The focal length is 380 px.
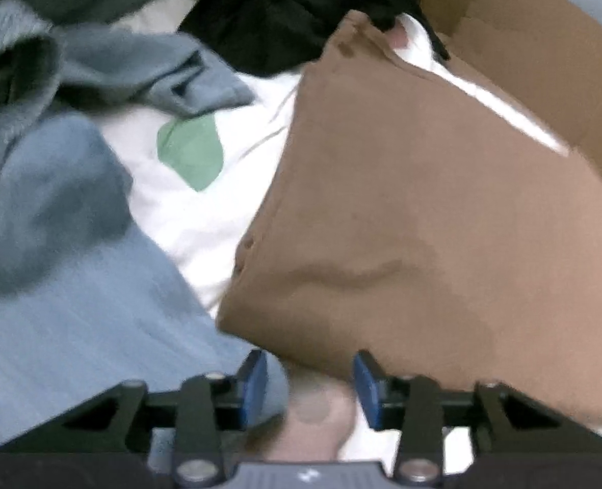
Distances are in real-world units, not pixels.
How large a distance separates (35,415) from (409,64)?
17.17 inches

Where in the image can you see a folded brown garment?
[440, 237]

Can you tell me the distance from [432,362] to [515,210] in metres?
0.19

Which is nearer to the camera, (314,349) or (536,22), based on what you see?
(314,349)

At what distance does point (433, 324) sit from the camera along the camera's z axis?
219 millimetres

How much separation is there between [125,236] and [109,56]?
0.19 meters

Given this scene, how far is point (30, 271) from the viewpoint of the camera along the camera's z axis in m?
0.16

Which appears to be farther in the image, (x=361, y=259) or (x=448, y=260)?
(x=448, y=260)

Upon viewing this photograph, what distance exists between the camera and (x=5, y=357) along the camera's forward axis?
12.6 cm

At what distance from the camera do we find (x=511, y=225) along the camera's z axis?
0.963 ft

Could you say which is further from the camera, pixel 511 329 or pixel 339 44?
pixel 339 44

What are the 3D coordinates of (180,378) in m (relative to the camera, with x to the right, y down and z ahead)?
(-0.054, 0.059, 0.155)

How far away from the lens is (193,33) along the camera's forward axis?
338 mm

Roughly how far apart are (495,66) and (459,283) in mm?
520

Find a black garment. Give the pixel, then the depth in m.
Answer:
(291,7), 0.322 m

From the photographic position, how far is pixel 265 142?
26.7 cm

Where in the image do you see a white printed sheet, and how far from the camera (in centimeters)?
[190, 206], 22.9 centimeters

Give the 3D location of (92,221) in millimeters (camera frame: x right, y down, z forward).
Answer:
(-117, -15, 189)

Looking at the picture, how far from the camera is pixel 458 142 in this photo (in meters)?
0.33

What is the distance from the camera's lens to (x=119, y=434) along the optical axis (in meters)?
0.07
